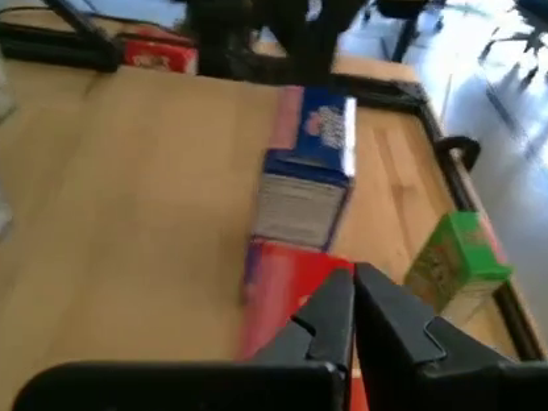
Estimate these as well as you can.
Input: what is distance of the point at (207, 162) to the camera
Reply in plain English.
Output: The estimated depth of the point at (207, 162) from the camera is 36.5 cm.
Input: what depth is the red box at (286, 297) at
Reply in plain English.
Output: The estimated depth of the red box at (286, 297) from the camera is 14.0 cm.
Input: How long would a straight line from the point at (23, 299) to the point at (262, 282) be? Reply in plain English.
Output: The 3D distance between the point at (23, 299) and the point at (262, 282) comes to 18.1 cm.
